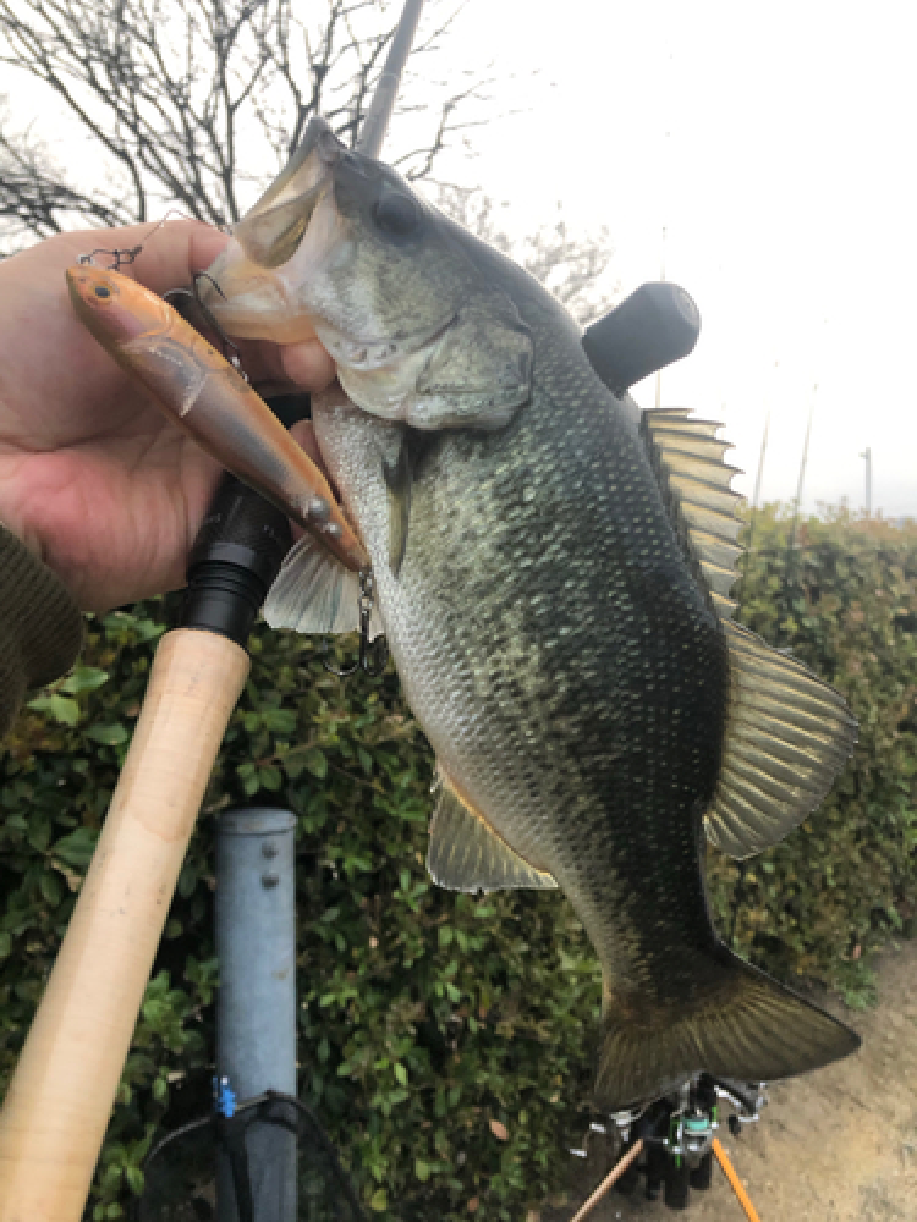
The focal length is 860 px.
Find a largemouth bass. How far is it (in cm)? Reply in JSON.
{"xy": [546, 609], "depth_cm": 26.3}
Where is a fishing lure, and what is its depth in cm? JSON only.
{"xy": [211, 402], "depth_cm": 23.8}
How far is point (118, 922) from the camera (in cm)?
21.9
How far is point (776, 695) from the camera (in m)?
0.286
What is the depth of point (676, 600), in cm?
27.3
